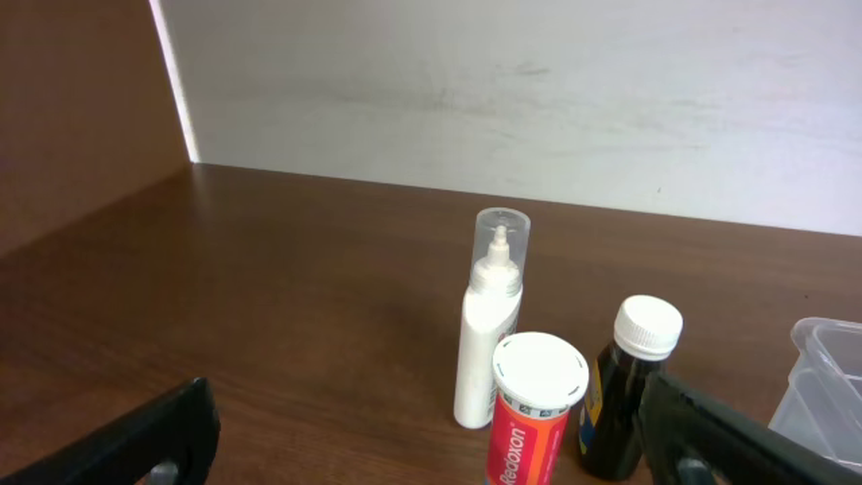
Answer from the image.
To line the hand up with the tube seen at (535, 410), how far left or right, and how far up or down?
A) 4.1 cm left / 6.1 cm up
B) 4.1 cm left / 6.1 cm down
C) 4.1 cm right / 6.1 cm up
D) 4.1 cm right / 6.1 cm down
D
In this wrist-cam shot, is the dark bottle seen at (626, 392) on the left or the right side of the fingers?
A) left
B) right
B
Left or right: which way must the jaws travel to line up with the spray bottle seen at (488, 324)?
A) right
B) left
A
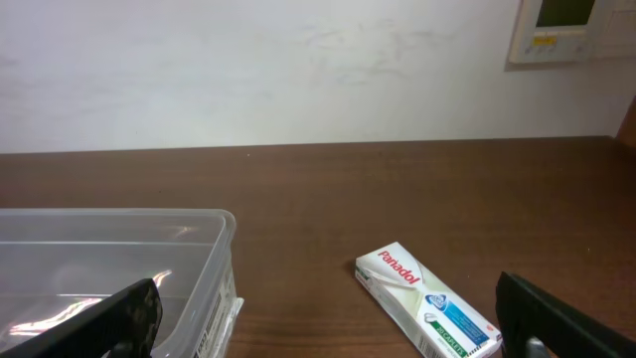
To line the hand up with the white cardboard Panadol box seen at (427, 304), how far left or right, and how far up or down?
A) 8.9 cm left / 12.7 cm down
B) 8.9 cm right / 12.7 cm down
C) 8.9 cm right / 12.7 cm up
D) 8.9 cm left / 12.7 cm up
B
